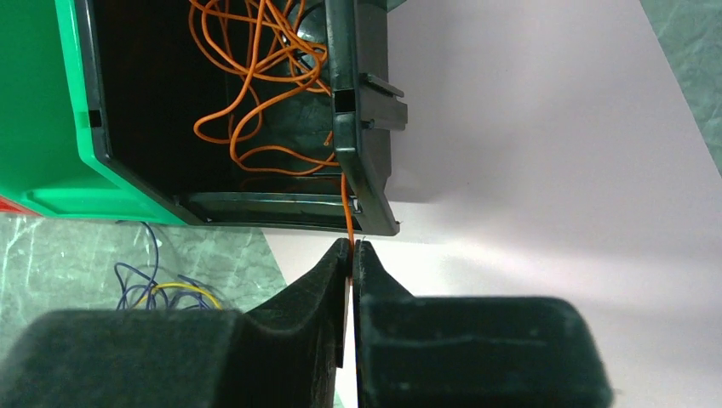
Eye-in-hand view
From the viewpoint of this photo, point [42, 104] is 234 mm away.
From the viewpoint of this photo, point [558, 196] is 174 mm away.
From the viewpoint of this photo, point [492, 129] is 179 mm away.
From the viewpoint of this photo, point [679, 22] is 150 mm away.
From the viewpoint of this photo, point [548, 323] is 33 mm away.
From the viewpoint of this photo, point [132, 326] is 32 mm away.
